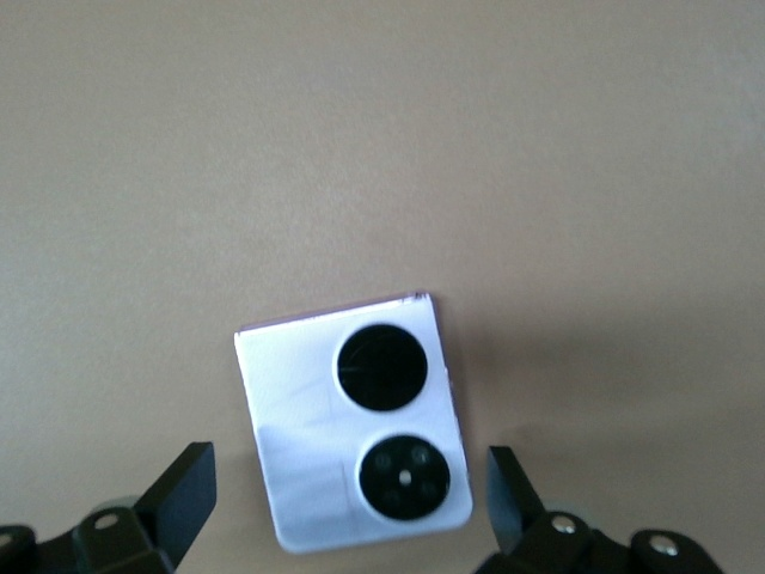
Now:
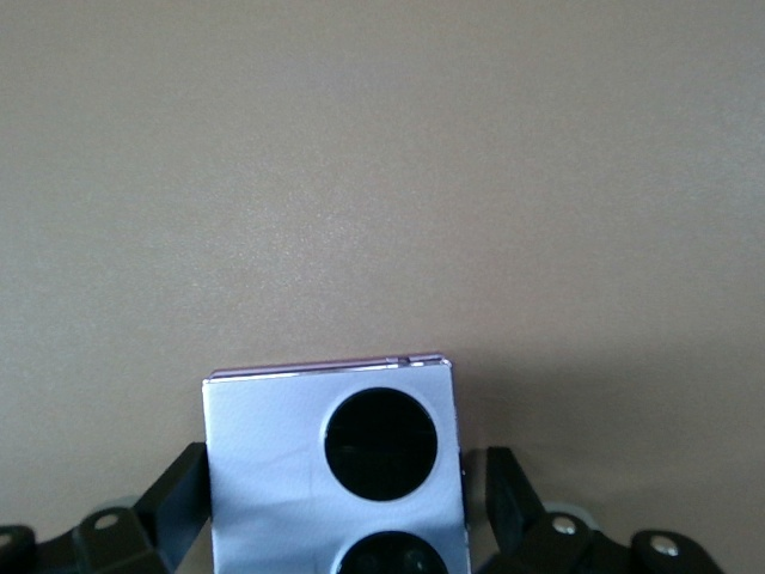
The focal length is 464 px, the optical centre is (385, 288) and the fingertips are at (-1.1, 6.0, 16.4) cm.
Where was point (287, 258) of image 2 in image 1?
[296, 226]
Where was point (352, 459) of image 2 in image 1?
[360, 382]
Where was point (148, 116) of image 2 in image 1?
[166, 113]
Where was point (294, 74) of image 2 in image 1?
[287, 65]
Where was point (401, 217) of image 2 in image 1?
[388, 182]
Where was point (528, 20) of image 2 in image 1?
out of view
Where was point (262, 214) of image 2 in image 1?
[272, 190]
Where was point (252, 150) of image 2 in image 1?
[258, 135]
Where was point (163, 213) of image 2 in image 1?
[188, 196]
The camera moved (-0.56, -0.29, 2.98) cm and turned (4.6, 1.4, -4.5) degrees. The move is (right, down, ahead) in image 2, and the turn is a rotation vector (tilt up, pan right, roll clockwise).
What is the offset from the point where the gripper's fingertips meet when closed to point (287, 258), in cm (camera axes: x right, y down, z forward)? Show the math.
Match in image 1: (296, 226)
Lens distortion: small
Corrected for the turn = (296, 226) rotated by (-4.6, -1.4, 4.5) degrees = (289, 256)
Parallax in x = 289 - 287 = 2 px, too small to triangulate
Depth: about 15.5 cm
Right of the camera = (x - centre x) * depth / focal length = (287 - 385) * 15.5 / 464 = -3.3 cm
Down from the camera = (y - centre y) * depth / focal length = (258 - 288) * 15.5 / 464 = -1.0 cm
From the fingertips = (right, down, depth) - fingertips = (-3.3, -1.0, 15.5) - (-1.1, 6.0, 16.4) = (-2.2, -7.0, -0.9) cm
If I closed now, would that point be between the fingertips? no
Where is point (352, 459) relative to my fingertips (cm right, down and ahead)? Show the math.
Match in image 1: (360, 382)
Lens distortion: small
Corrected for the turn = (360, 382) rotated by (-4.6, -1.4, 4.5) degrees = (339, 419)
Parallax in y = 419 - 459 = -40 px
Pixels from centre = 419 - 288 = 131 px
Depth = (focal length * move down - pixels from centre * move ahead) / parallax = (464 * (-0.29) - 131 * 2.98) / (-40) = (-134.56 - 390.38) / (-40) = -524.94 / (-40) = 13.1 cm
Right of the camera = (x - centre x) * depth / focal length = (352 - 385) * 13.1 / 464 = -0.9 cm
Down from the camera = (y - centre y) * depth / focal length = (459 - 288) * 13.1 / 464 = 4.8 cm
From the fingertips = (right, down, depth) - fingertips = (-0.9, 4.8, 13.1) - (-1.1, 6.0, 16.4) = (0.2, -1.2, -3.3) cm
If I closed now, would that point be between the fingertips? maybe
